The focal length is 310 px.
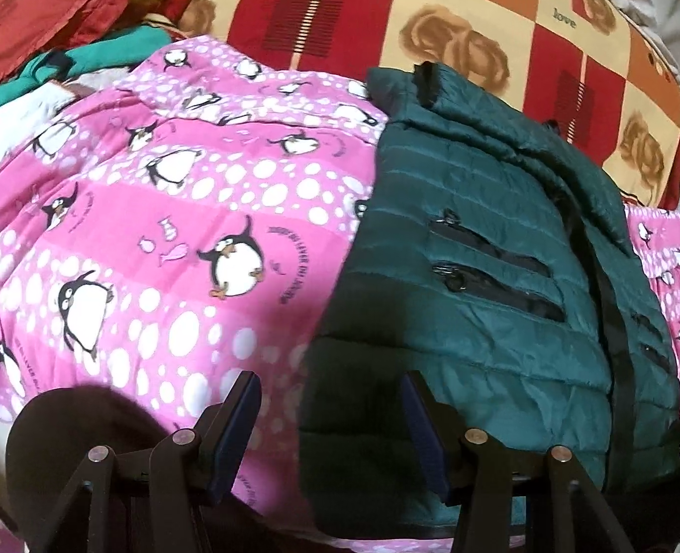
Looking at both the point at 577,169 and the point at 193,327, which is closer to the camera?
the point at 193,327

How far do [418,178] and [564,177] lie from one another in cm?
23.7

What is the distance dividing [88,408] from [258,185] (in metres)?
0.194

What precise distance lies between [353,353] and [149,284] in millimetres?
131

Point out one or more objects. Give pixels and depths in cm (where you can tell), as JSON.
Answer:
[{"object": "red round cushion", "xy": [18, 29]}, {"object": "pink penguin-print blanket", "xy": [143, 243], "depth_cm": 17.9}, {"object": "dark green quilted puffer jacket", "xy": [491, 283], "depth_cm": 17.8}]

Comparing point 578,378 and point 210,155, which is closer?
point 578,378

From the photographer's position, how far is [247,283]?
0.171 meters

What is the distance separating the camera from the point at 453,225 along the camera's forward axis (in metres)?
0.202

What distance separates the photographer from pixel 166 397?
143 millimetres

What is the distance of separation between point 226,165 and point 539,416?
283 mm

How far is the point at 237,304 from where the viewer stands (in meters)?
0.165

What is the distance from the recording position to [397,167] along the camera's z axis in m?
0.230

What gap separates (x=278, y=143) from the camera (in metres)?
0.263

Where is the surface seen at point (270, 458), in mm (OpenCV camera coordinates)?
(-37, 98, 142)

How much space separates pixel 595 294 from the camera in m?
0.198

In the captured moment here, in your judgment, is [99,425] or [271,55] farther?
[271,55]

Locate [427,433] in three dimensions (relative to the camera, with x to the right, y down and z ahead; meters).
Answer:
(0.026, 0.046, 0.079)

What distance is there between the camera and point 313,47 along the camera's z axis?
0.406 meters
